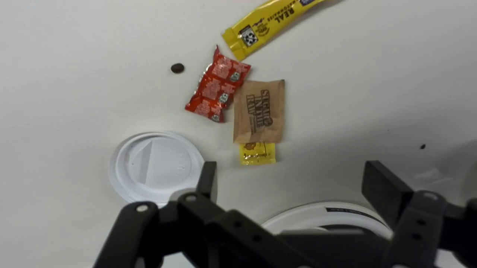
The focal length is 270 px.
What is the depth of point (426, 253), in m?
0.076
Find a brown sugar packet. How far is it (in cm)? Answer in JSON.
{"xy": [259, 111], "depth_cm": 25.9}
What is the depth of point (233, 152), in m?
0.288
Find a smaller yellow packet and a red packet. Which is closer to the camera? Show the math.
Smaller yellow packet: pixel (258, 153), depth ≈ 28.0 cm
Red packet: pixel (219, 87), depth ≈ 24.7 cm
Depths: 24.7 < 28.0
Closer to the camera: red packet
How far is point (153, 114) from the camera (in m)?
0.262
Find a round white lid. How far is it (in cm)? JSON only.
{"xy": [164, 163], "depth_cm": 28.2}
